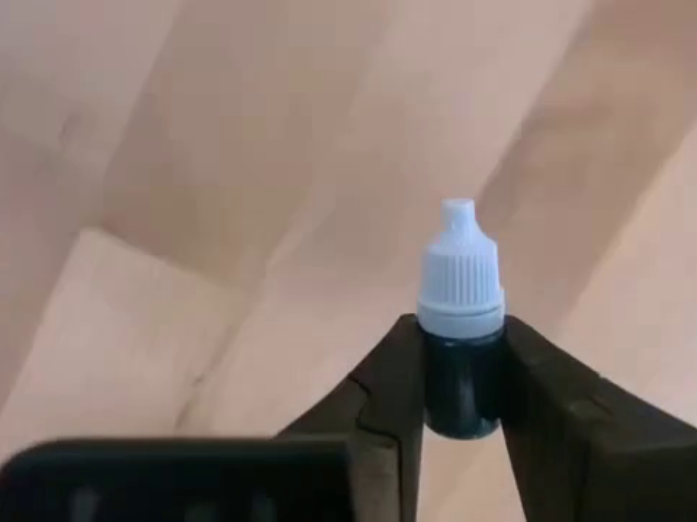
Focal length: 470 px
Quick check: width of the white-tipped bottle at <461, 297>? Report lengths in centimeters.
1.7
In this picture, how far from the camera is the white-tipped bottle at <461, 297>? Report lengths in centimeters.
9.3
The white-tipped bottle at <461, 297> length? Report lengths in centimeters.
5.0
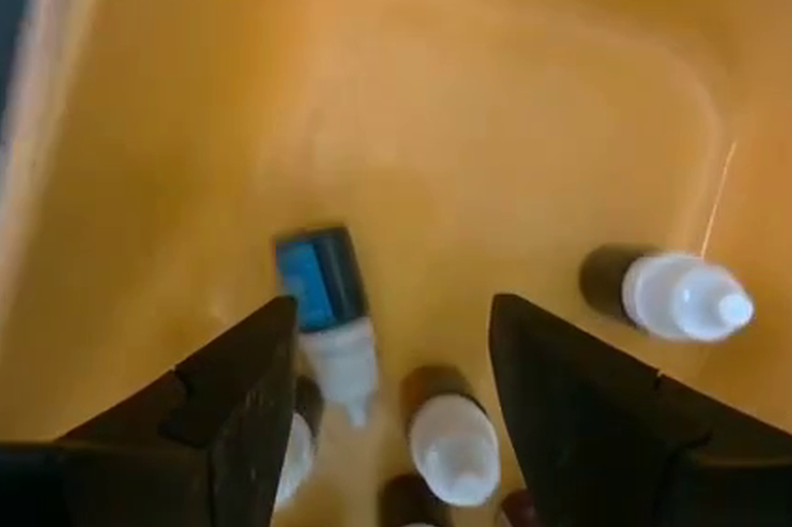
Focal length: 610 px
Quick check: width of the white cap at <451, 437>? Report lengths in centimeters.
1.7
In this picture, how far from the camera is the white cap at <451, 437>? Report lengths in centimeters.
11.6
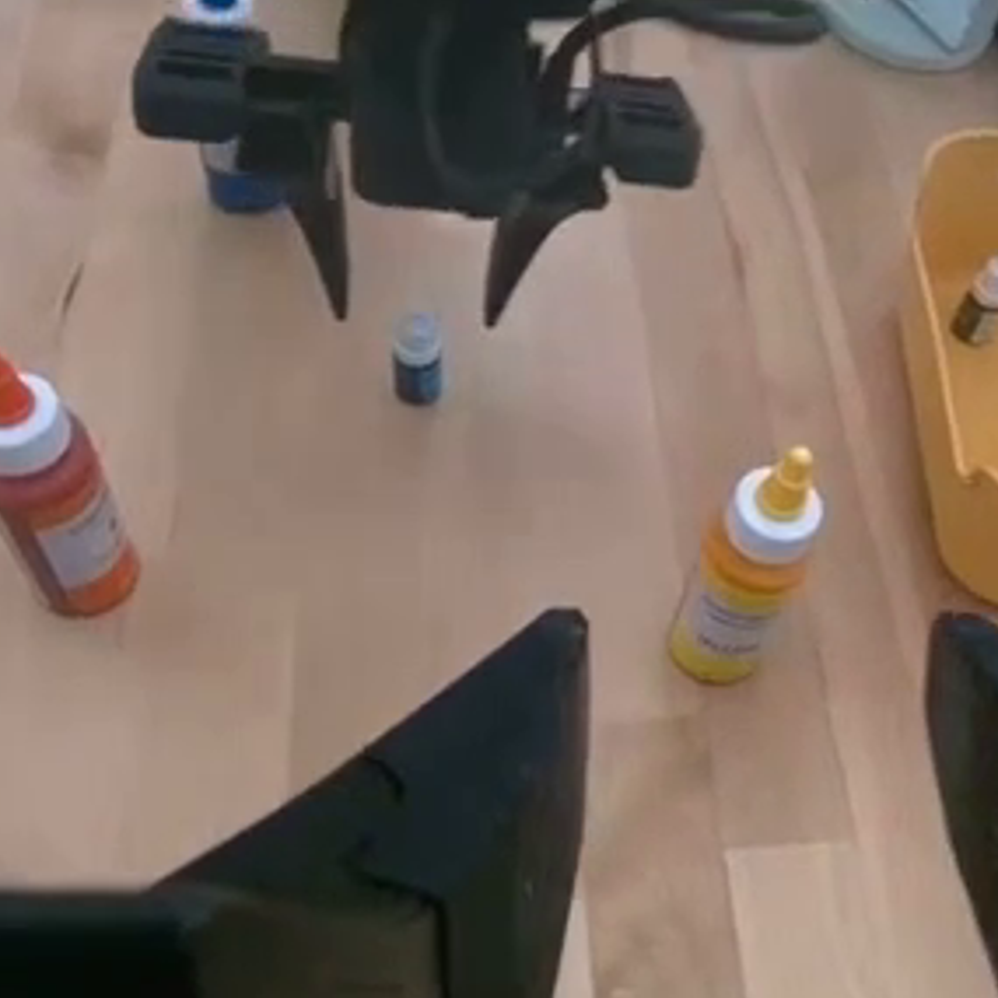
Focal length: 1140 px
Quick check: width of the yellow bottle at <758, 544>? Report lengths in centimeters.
3.3
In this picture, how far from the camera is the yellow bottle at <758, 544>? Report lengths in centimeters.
33.9
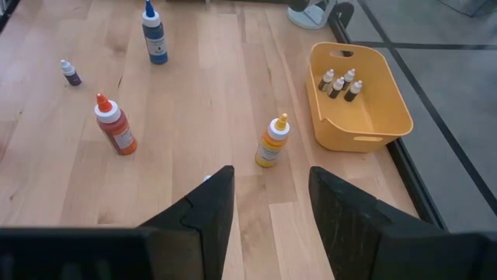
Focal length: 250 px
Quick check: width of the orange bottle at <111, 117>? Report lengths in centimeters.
3.4
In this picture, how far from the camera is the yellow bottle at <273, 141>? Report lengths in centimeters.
34.3
